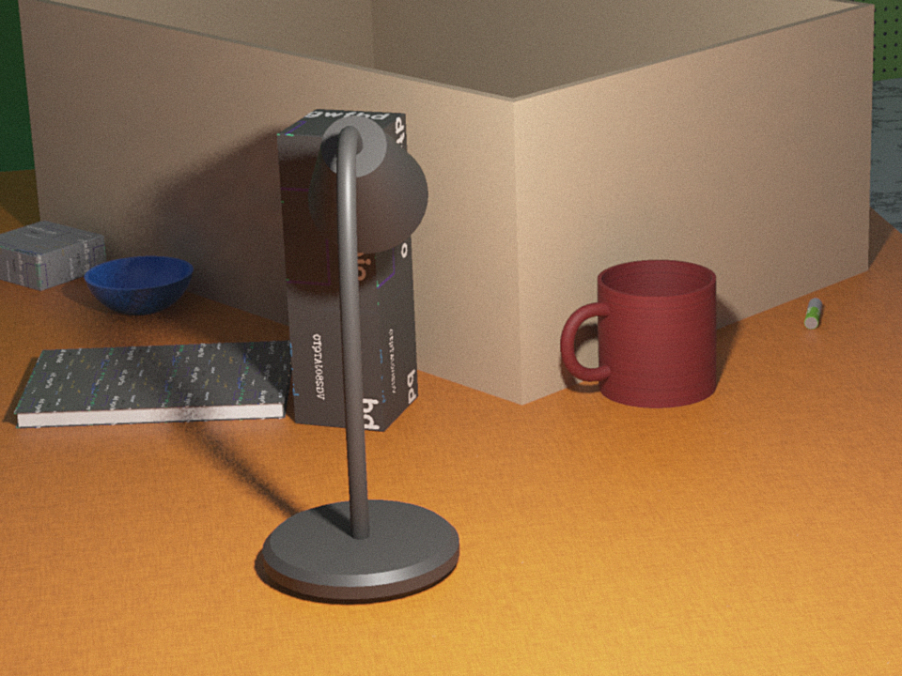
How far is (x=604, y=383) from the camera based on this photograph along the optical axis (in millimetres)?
1660

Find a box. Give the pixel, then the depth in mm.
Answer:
[48,254], 1937 mm

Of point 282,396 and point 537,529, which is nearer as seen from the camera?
point 537,529

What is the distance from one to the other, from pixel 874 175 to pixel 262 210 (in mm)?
3568

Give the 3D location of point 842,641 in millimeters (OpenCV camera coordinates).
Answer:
(217, 169, 1297)

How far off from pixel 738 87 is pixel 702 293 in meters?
0.201

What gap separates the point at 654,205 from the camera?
5.596 ft

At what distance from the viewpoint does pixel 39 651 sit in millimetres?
1323

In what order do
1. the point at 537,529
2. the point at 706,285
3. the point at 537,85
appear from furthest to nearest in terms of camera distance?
the point at 537,85 > the point at 706,285 > the point at 537,529

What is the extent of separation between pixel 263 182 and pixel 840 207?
18.09 inches

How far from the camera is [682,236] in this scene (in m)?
1.736

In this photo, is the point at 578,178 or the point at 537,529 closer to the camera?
the point at 537,529

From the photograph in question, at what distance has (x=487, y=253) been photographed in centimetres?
164.0

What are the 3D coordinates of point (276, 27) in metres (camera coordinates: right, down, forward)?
(-0.163, -0.291, 2.189)

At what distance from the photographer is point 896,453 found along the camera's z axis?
5.071 feet

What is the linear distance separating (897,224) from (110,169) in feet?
10.285

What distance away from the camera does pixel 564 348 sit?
5.341 feet

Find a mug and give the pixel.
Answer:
(650, 334)

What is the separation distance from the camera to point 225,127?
182.7 centimetres
